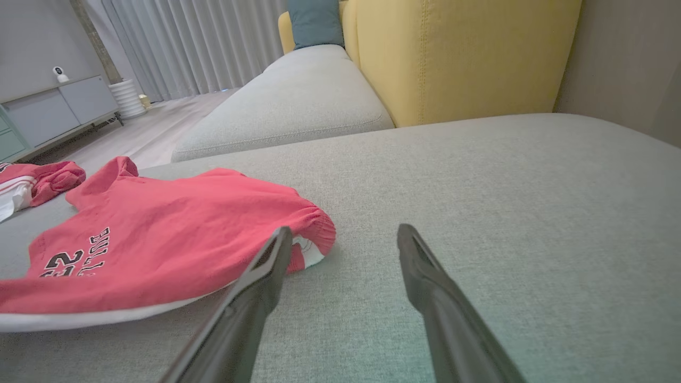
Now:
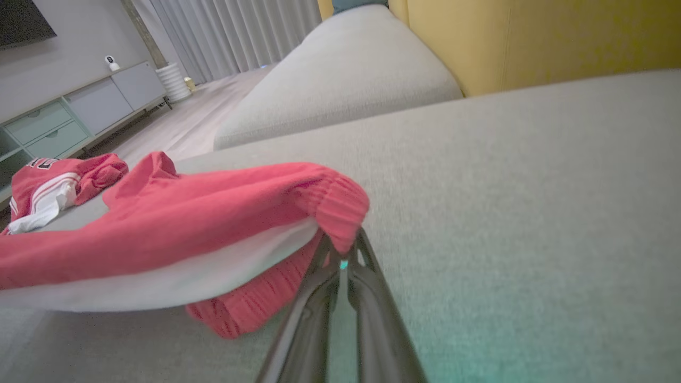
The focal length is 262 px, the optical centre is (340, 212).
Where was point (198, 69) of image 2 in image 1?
[155, 88]
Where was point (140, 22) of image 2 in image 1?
[96, 37]
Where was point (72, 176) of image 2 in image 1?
[29, 180]
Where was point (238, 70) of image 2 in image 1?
[198, 92]
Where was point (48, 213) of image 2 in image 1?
[3, 211]
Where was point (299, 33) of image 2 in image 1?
[262, 62]
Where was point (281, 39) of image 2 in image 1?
[244, 66]
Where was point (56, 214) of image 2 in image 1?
[11, 213]
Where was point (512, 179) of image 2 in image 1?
[398, 181]
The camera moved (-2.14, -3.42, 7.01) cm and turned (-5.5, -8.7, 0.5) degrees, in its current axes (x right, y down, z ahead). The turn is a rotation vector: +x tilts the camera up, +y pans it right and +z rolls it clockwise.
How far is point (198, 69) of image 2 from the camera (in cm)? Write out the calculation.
Match in image 1: (155, 88)
Lens distortion: small
With the camera's turn undone = (155, 88) rotated by (5.5, 8.7, -0.5) degrees = (201, 70)
Parallax in x = 201 - 198 = 3 px, too small to triangulate
Depth by eye ≈ 347.2 cm
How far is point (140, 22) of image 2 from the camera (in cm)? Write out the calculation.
Match in image 1: (96, 37)
Lens distortion: too large to triangulate
Depth by eye ≈ 262.5 cm
